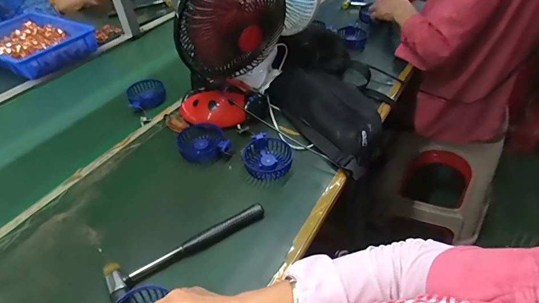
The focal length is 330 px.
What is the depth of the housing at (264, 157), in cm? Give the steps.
Endpoints: (241, 156), (293, 156)
Physical size ≈ 9.6 cm
Size in pixels = 293 - 241 = 52 px
Distance from the camera = focal length · physical size / size in pixels = 330 · 9.6 / 52 = 60.9 cm
